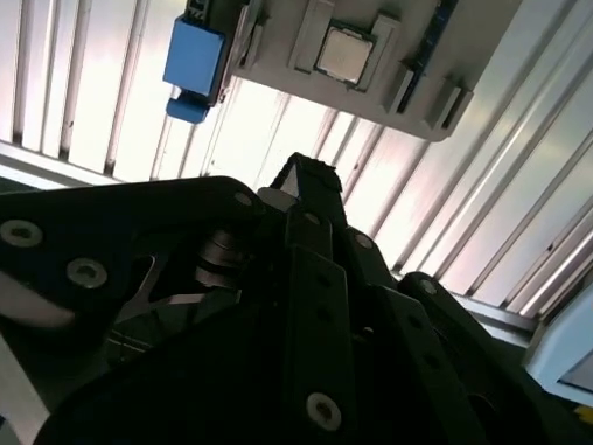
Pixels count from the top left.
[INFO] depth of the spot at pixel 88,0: 32.3 centimetres
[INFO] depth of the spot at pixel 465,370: 10.4 centimetres
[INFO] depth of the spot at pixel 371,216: 41.9 centimetres
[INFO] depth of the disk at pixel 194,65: 19.1 centimetres
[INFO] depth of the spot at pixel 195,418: 6.3 centimetres
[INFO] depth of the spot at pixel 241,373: 7.3 centimetres
